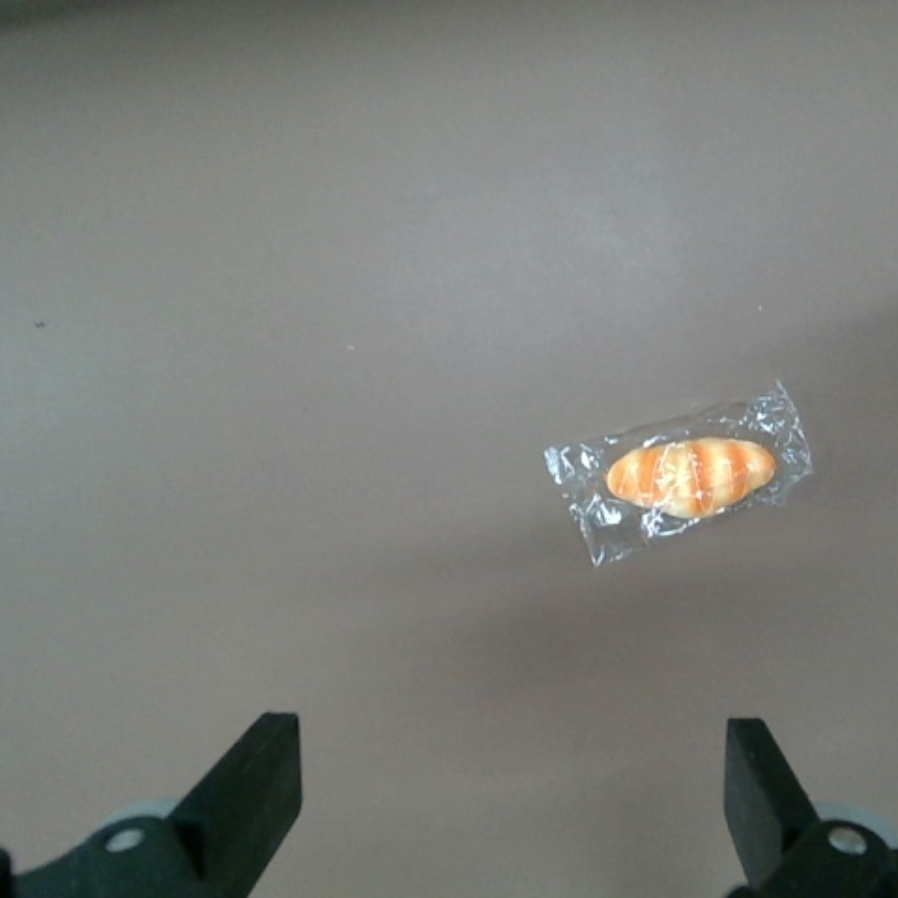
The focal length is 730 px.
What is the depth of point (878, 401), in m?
0.593
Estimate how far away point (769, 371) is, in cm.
59.2
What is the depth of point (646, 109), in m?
0.565
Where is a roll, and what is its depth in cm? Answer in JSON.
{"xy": [683, 474], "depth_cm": 60.0}
